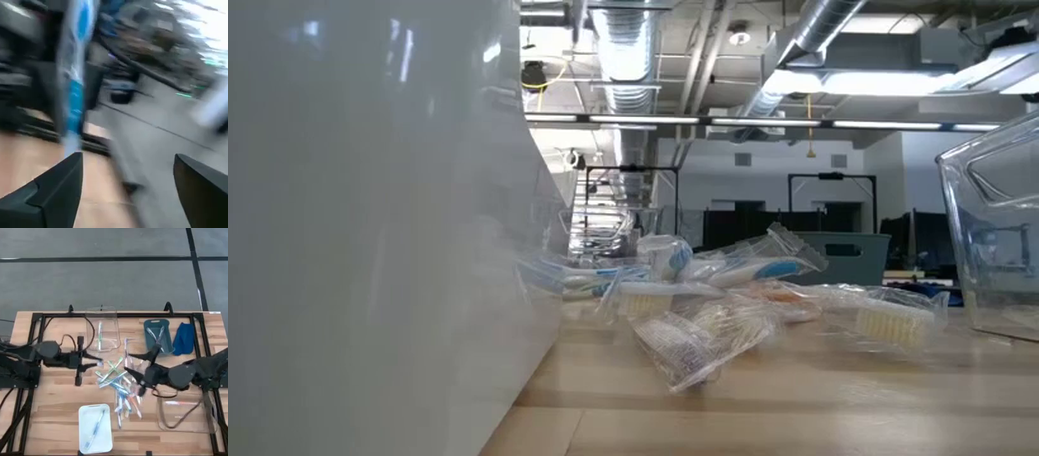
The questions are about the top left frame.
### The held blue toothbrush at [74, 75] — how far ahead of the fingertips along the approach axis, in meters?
0.116 meters

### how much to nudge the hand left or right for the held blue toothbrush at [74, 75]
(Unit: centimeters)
left 4.3 centimeters

